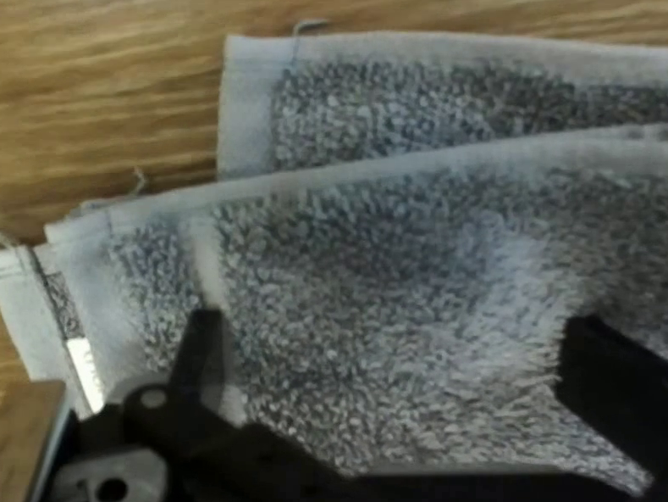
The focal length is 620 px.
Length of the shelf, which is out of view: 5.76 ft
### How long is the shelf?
The shelf is 5.76 ft long.

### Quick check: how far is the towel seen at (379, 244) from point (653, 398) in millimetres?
65 millimeters

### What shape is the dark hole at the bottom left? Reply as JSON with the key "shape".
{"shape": "round"}

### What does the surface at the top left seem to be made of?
It seems to be made of wood.

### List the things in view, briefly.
Grey towel, wood-grain surface, black gripper parts

